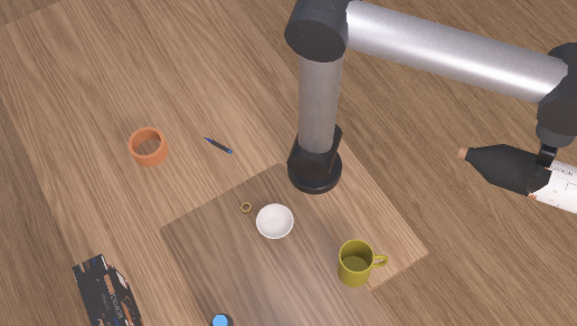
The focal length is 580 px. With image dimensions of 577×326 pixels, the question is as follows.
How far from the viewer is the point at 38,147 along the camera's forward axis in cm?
155.2

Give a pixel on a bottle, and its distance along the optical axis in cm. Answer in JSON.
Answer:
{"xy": [561, 187], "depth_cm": 113.3}

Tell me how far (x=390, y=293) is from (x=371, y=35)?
122.7 centimetres

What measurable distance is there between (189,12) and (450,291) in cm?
123.2

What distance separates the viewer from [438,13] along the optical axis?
249.8 cm

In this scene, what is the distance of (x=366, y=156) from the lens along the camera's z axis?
7.196 ft

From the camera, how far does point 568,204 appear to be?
1.141 meters

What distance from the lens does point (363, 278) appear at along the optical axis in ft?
4.282

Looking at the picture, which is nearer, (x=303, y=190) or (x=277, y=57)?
(x=303, y=190)

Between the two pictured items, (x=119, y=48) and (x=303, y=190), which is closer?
(x=303, y=190)

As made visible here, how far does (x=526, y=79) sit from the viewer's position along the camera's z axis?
92.0 cm

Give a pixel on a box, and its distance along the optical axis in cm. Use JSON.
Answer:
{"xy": [111, 307], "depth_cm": 115.0}

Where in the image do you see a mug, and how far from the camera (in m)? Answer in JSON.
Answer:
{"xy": [357, 261], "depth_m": 1.376}

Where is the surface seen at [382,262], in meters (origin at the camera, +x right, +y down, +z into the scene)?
(0.214, 0.226, 1.328)

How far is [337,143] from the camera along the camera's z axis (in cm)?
137.1

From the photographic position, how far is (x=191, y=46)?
66.63 inches

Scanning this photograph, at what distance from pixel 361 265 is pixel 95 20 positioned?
1077mm

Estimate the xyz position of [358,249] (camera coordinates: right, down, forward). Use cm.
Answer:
(16.0, 19.7, 133.8)

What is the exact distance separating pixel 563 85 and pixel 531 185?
266 mm
